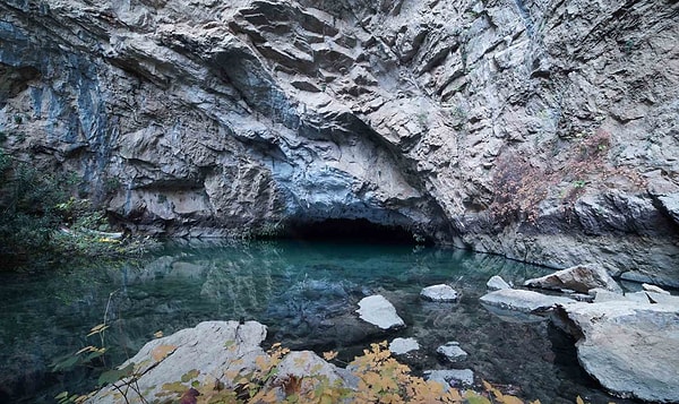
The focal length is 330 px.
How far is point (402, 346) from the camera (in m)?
3.599
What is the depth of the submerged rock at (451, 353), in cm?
343.9
